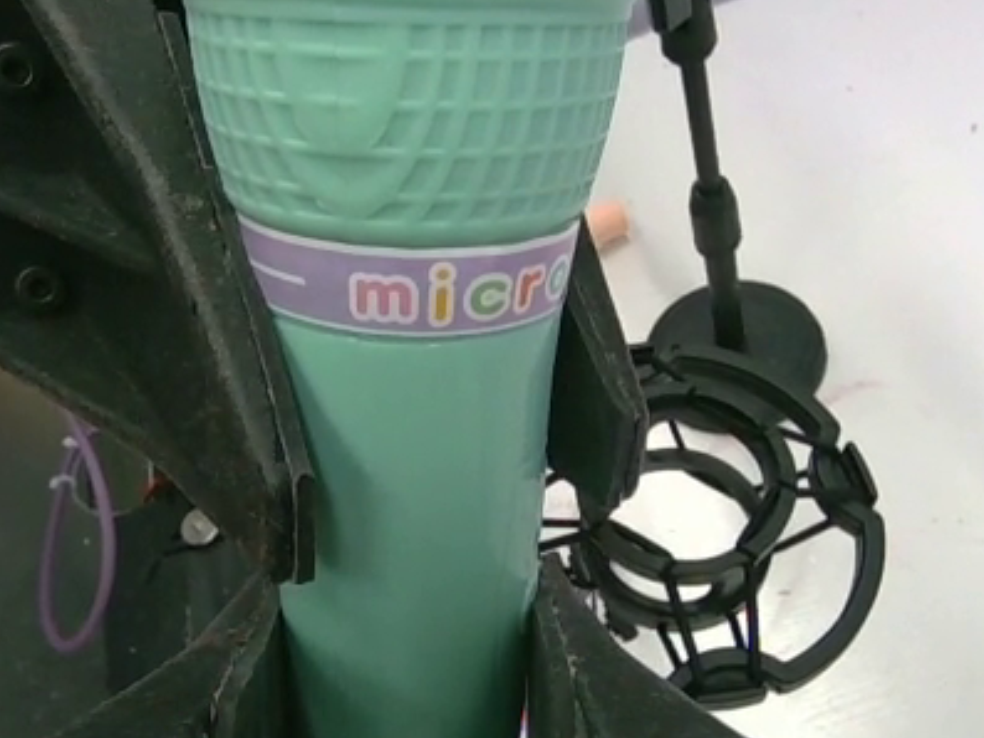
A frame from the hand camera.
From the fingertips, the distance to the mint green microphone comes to 3.5 inches.
